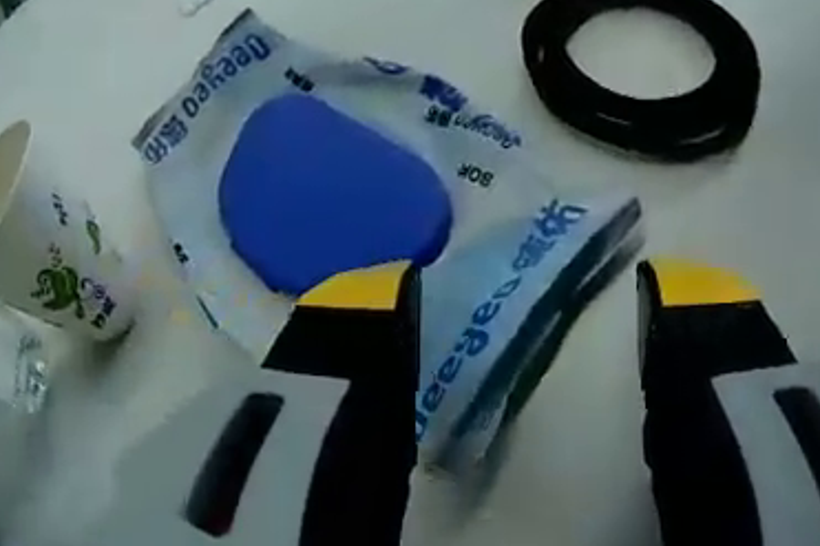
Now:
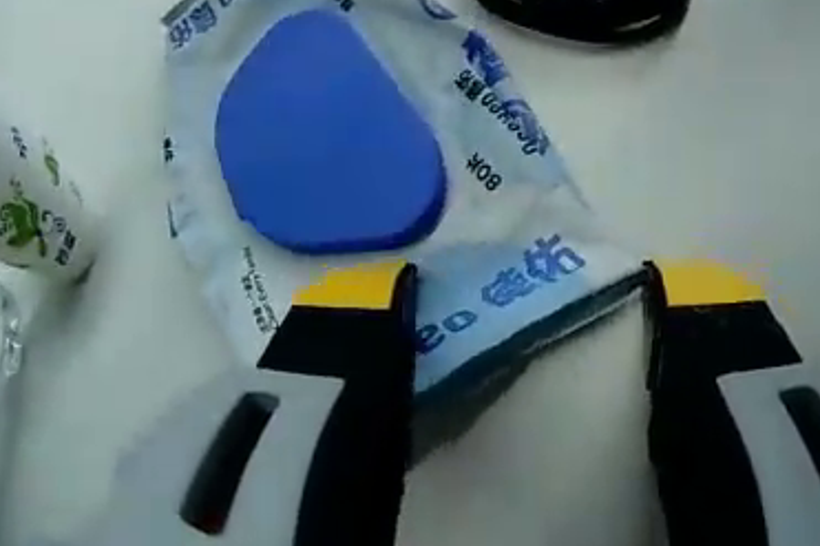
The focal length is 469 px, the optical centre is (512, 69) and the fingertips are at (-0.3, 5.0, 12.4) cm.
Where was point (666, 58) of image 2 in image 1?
[729, 172]
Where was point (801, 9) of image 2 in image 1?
out of view
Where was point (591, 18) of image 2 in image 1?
[655, 129]
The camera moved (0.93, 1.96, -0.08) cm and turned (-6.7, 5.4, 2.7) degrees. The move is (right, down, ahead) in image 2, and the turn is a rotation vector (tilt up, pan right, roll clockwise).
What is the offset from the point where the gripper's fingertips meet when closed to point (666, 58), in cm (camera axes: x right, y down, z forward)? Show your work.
Match in image 1: (729, 172)
Lens distortion: too large to triangulate
Depth ≈ 17.0 cm
Right of the camera ≈ 5.8 cm
Down from the camera ≈ -0.4 cm
Offset = (right, down, depth) - fingertips = (5.8, -0.4, 17.0) - (-0.3, 5.0, 12.4) = (6.1, -5.4, 4.6) cm
Would the fingertips close on that exact spot? no
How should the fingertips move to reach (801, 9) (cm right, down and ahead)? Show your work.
Match in image 1: out of view, so can't triangulate
Depth ≈ 18.2 cm
Right of the camera ≈ 13.0 cm
Down from the camera ≈ -2.7 cm
Offset = (right, down, depth) - fingertips = (13.0, -2.7, 18.2) - (-0.3, 5.0, 12.4) = (13.3, -7.7, 5.8) cm
Would the fingertips close on that exact spot? no
